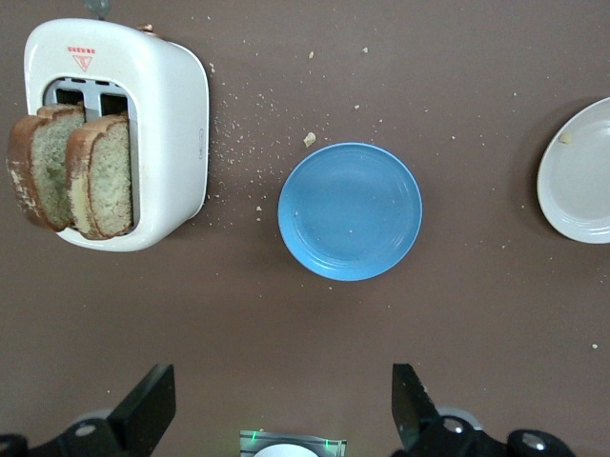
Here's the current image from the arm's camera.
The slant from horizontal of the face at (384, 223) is 7 degrees.
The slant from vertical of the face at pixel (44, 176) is 0 degrees.
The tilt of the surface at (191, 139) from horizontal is 89 degrees.
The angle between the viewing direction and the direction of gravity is 18 degrees.
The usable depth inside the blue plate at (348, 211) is 18 millimeters.
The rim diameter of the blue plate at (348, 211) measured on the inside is 184 millimeters.
